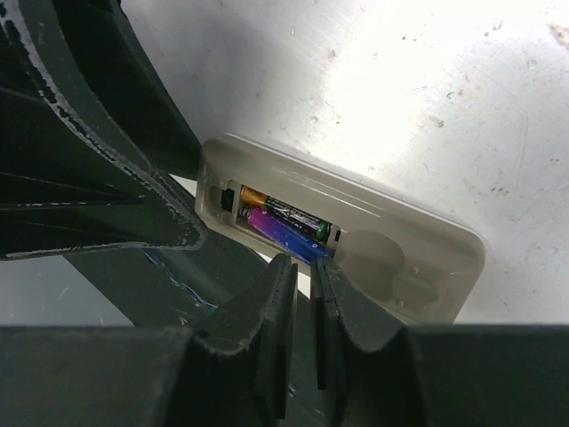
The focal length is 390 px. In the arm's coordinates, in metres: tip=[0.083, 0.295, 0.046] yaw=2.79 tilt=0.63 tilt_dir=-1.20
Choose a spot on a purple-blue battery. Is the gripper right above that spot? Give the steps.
Purple-blue battery: at (300, 245)
Spot straight below the gripper: (319, 242)
Offset right in the picture ≈ -0.009 m
Offset up in the picture ≈ -0.002 m
Picture right, in the arm's axes = (cos(yaw), sin(yaw)) = (cos(2.79), sin(2.79)) = (-0.939, 0.344)
Picture up, in the arm's axes = (-sin(yaw), cos(yaw)) = (-0.344, -0.939)
Move = offset right × picture right + offset up × picture up = -0.009 × (-0.939, 0.344) + (-0.002) × (-0.344, -0.939) = (0.009, -0.001) m
Goal = tip + move = (0.083, 0.295) + (0.009, -0.001) = (0.092, 0.294) m
Length of the move = √(0.009² + (-0.001)²) = 0.009 m
Lined up (within 0.02 m)? 0.009 < 0.02, so yes
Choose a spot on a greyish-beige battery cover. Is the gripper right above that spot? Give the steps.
Greyish-beige battery cover: at (411, 257)
Spot straight below the gripper: (319, 242)
Offset right in the picture ≈ 0.038 m
Offset up in the picture ≈ 0.002 m
Picture right, in the arm's axes = (cos(yaw), sin(yaw)) = (cos(2.79), sin(2.79)) = (-0.939, 0.344)
Picture up, in the arm's axes = (-sin(yaw), cos(yaw)) = (-0.344, -0.939)
Move = offset right × picture right + offset up × picture up = 0.038 × (-0.939, 0.344) + 0.002 × (-0.344, -0.939) = (-0.036, 0.011) m
Goal = tip + move = (0.083, 0.295) + (-0.036, 0.011) = (0.047, 0.306) m
Length of the move = √((-0.036)² + 0.011²) = 0.038 m
Lined up (within 0.02 m)? 0.038 ≥ 0.02, so no
